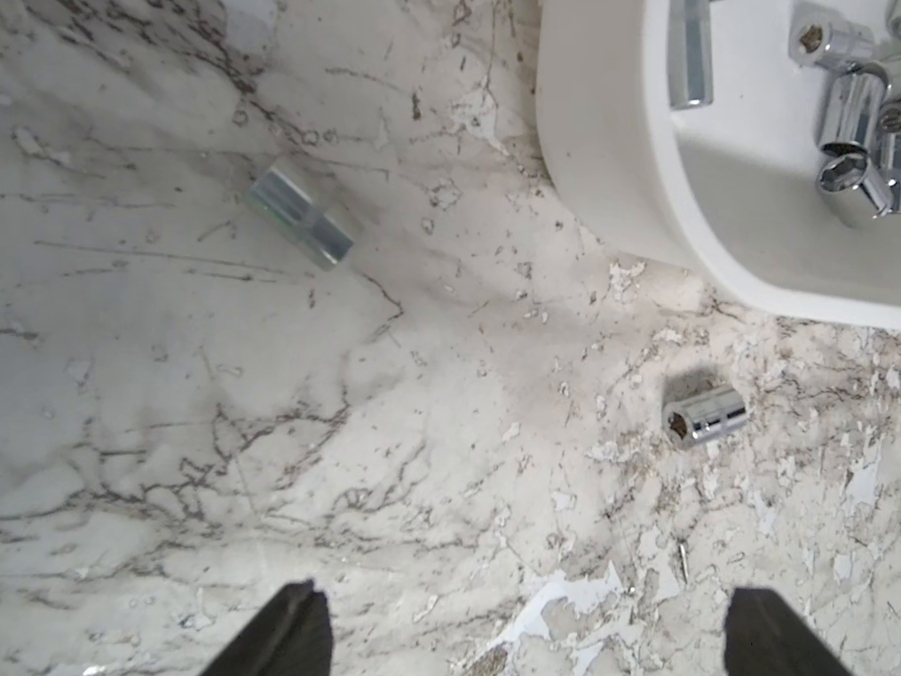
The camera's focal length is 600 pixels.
> Please estimate the fingertips' distance from the matt silver socket at (703, 418).
12 centimetres
